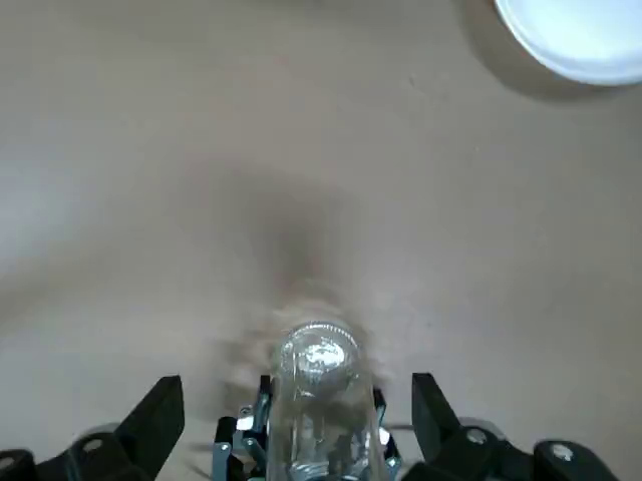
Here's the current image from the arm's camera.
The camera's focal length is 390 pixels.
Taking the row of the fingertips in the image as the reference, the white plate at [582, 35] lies above it.
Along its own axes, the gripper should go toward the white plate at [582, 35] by 18.6 cm to the right and 18.3 cm up.
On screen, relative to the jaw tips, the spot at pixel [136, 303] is higher.
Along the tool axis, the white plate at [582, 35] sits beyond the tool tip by 13.1 cm.
